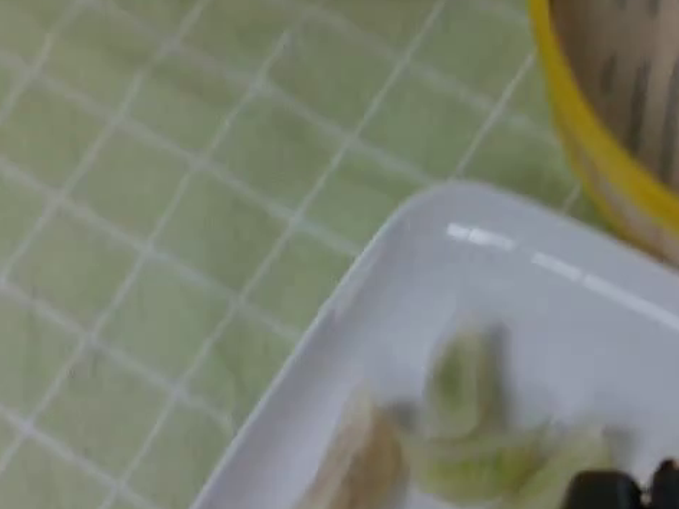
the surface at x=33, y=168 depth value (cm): 57
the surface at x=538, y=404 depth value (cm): 48
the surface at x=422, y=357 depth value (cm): 49
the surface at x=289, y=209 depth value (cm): 53
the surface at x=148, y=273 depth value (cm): 54
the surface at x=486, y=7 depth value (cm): 54
